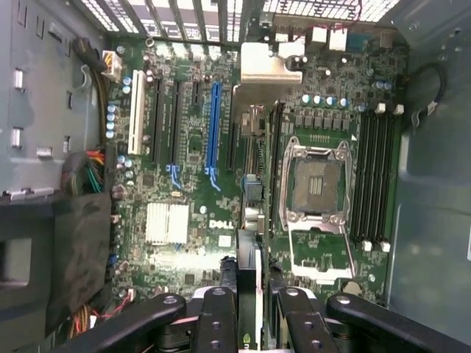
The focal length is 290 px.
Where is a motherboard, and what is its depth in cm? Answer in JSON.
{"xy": [185, 152], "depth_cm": 31.3}
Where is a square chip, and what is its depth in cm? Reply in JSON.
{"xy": [314, 196], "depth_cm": 31.7}
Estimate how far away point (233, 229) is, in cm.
31.8
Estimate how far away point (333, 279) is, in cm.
26.9
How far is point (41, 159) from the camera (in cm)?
21.8
